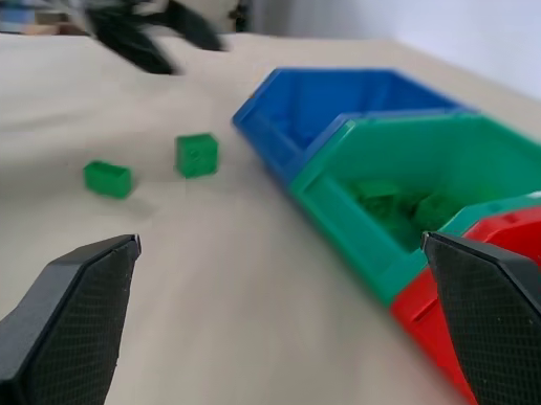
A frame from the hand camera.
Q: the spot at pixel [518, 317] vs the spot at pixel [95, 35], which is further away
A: the spot at pixel [95, 35]
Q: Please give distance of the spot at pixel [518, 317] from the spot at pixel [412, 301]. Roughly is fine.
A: ~16 cm
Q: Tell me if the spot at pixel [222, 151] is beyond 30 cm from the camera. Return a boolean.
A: true
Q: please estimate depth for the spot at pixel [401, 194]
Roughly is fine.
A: ~34 cm
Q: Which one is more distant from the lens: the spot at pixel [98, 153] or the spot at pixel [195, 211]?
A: the spot at pixel [98, 153]
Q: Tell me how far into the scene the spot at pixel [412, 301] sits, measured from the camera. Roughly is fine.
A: ~22 cm
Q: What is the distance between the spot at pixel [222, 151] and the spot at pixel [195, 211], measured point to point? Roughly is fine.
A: ~10 cm
